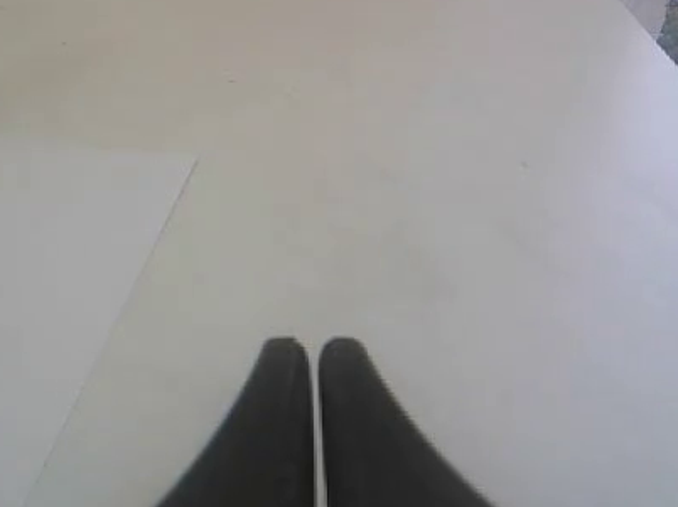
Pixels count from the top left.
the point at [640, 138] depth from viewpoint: 44.3 cm.
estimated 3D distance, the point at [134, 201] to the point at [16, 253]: 6.0 cm.
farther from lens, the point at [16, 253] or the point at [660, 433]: The point at [16, 253].
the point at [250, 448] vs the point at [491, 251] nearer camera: The point at [250, 448].
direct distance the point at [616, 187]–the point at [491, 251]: 8.3 cm.
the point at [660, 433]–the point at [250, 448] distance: 24.8 cm.
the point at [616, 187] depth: 41.0 cm.
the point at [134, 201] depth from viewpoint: 39.8 cm.
